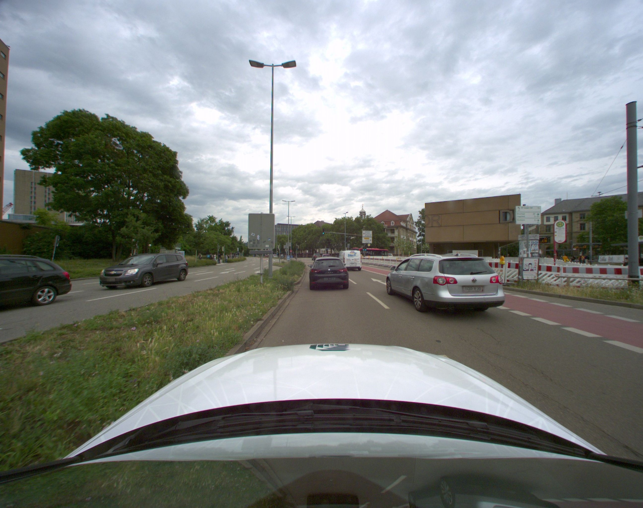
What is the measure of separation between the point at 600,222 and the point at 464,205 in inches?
3425

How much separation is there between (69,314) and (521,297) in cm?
1277

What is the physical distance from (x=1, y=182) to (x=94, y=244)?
2536 centimetres

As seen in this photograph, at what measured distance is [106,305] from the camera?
6737 mm

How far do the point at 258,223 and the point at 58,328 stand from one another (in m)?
7.65

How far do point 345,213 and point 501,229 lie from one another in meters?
41.4

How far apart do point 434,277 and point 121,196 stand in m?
39.3

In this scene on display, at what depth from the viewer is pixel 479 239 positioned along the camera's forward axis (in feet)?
85.0

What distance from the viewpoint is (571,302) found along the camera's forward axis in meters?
7.00

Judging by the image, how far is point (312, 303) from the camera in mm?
7216

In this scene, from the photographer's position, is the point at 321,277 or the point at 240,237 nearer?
the point at 321,277

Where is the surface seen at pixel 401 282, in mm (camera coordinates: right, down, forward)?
(2359, 936, 7575)

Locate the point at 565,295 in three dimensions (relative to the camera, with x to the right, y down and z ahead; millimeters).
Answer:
(7868, 1395, 7907)

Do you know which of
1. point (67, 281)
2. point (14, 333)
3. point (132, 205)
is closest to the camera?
point (14, 333)

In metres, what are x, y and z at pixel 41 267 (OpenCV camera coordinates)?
(-8.59, 0.44, 7.26)

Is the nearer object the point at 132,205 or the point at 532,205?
the point at 532,205

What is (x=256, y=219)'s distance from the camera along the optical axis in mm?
11127

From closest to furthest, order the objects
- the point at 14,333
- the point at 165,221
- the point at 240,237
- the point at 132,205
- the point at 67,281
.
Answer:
the point at 14,333 < the point at 67,281 < the point at 132,205 < the point at 165,221 < the point at 240,237

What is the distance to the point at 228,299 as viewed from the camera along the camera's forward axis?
6.99 m

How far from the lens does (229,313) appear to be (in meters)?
4.68

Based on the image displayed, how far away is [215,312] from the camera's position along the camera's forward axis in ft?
17.6

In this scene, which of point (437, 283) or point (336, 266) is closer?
point (437, 283)

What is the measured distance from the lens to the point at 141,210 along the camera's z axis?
108ft
